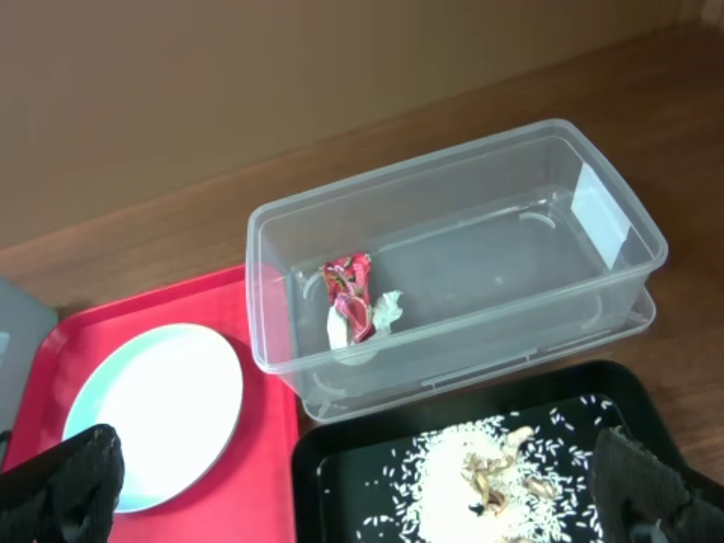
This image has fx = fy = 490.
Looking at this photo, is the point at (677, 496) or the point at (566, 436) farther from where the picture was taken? point at (566, 436)
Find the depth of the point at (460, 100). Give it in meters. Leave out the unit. 0.672
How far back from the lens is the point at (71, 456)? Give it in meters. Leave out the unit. 0.078
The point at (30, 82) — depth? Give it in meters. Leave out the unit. 0.545
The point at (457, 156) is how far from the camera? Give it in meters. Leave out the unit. 0.461
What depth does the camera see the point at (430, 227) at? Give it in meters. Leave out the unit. 0.523
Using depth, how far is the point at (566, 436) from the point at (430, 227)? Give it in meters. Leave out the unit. 0.242
